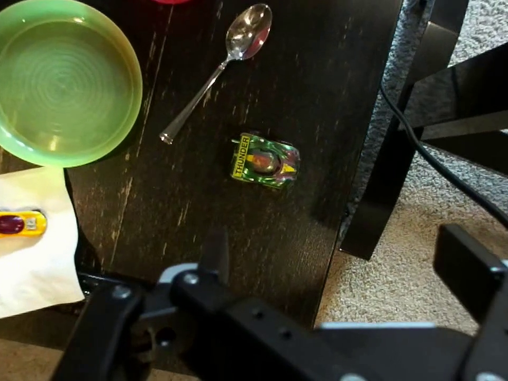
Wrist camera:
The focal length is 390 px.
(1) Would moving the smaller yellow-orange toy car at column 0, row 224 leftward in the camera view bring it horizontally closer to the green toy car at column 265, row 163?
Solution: no
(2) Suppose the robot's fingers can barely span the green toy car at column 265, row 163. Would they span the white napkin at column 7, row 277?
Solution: no
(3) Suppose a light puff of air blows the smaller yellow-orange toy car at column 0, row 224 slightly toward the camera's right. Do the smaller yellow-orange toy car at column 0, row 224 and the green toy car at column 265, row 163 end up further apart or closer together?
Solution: closer together
